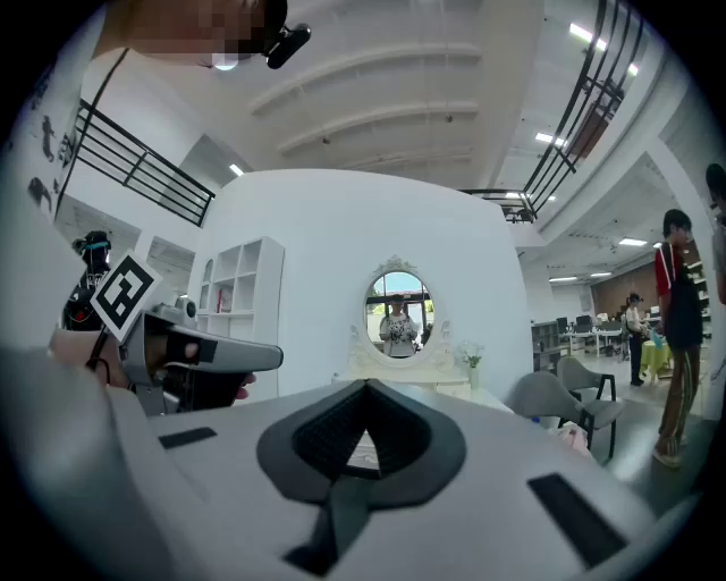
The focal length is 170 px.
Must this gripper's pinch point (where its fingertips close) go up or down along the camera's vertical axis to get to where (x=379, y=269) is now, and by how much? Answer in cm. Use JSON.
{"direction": "up", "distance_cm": 20.6}

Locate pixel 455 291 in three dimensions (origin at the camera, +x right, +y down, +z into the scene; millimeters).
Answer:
(587, -7, 1048)

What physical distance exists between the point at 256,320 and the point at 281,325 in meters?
0.224

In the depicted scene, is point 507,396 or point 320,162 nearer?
point 507,396

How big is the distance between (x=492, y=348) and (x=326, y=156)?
5.584 m

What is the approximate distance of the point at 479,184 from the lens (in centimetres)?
412.4

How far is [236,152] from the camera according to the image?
318.8cm

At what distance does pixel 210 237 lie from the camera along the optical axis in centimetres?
195.0

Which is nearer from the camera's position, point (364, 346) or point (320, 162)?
point (364, 346)

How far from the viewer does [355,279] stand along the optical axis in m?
1.237

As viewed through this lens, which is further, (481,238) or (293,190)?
(293,190)

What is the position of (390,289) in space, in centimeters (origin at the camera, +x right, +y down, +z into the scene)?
(17.2, -1.5, 116.7)

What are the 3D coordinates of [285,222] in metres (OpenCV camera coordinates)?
(-0.811, -0.698, 1.569)

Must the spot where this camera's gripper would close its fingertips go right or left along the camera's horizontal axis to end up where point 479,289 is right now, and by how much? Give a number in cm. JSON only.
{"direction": "right", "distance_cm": 75.9}

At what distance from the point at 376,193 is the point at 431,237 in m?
0.648

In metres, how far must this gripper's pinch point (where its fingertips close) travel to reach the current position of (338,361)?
1.120

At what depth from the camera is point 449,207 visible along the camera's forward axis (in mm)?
1197

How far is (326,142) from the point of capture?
3.654 m

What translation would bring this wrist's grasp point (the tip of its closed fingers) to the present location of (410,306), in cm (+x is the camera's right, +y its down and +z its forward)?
(30.0, 4.6, 100.4)

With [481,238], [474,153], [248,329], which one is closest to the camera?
[481,238]

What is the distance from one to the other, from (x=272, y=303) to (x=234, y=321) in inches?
17.71

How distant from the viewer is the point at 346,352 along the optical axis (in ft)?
3.704

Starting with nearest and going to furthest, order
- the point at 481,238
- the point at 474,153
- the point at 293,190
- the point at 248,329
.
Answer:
1. the point at 481,238
2. the point at 248,329
3. the point at 293,190
4. the point at 474,153

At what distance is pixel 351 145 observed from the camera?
12.489 ft

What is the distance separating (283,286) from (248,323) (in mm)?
429

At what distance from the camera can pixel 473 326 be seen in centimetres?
97.5

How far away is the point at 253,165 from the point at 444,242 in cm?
552.6
